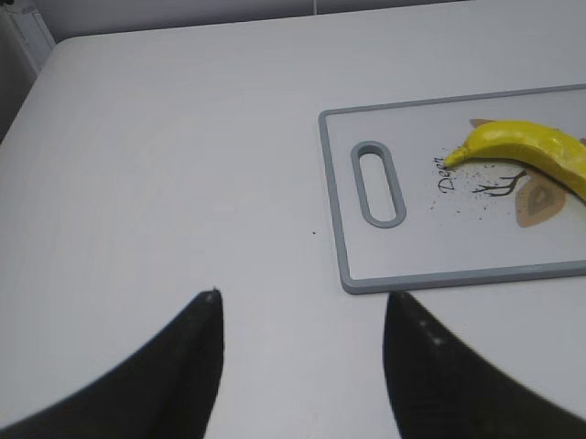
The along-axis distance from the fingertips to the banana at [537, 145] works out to 31 cm.
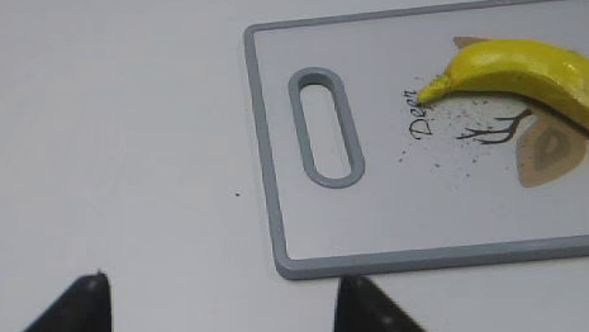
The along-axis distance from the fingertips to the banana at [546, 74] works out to 31 cm.
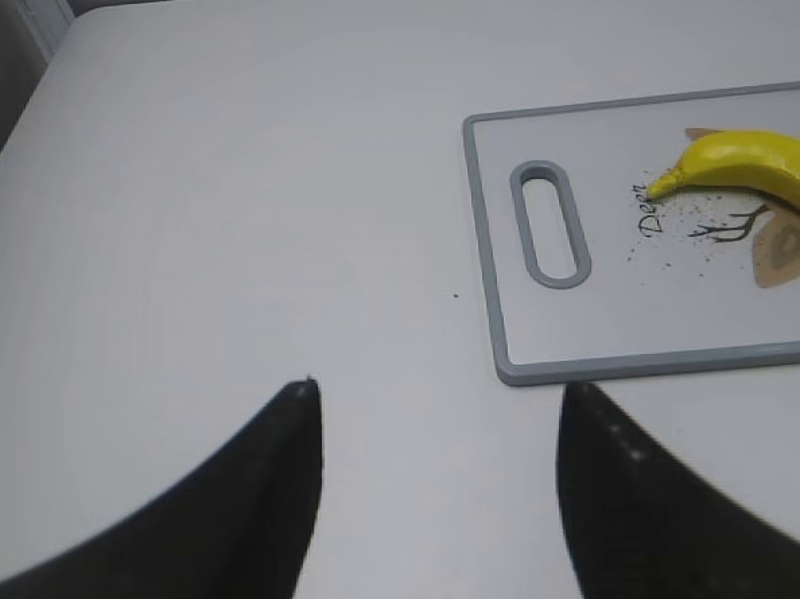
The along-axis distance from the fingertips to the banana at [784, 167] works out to 31 cm.
